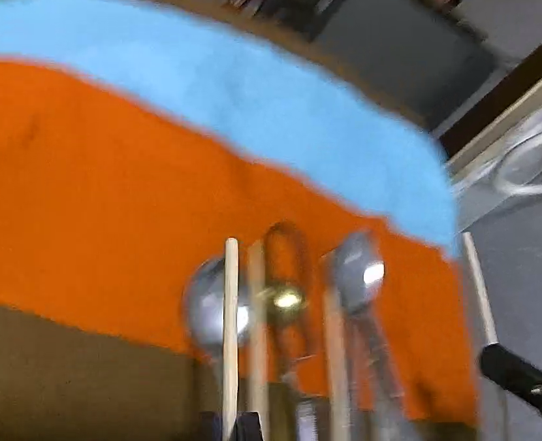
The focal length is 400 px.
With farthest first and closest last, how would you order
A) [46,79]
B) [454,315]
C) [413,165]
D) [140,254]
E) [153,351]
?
[413,165] > [454,315] > [46,79] > [140,254] > [153,351]

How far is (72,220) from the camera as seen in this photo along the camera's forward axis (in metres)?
0.172

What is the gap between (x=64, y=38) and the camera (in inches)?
9.38

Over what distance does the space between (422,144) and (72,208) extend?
0.366m

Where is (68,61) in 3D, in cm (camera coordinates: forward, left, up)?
(22.5, 12.4, 11.2)

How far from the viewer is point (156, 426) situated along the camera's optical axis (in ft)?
0.452

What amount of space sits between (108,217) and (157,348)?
0.068m

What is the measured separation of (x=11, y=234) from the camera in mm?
153

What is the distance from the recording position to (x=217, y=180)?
0.238 metres

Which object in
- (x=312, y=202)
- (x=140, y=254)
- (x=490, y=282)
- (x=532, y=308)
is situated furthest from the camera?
(x=490, y=282)

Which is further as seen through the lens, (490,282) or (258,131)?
(490,282)

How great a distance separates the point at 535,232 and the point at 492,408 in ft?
1.241

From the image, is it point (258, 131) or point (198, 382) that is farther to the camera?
point (258, 131)

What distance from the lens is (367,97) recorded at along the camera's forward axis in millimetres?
413

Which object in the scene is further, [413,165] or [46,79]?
[413,165]

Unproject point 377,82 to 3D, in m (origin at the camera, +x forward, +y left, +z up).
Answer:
(1.086, -0.304, 0.407)

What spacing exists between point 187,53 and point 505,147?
0.734 m

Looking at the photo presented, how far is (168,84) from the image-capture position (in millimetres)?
263

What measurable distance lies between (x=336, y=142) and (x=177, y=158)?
0.499 ft

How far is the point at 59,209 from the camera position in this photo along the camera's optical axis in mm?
172

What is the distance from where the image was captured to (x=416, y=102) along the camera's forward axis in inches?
44.66

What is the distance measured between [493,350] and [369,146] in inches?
8.75

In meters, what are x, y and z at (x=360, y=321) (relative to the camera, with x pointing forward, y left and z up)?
(0.235, -0.055, -0.060)
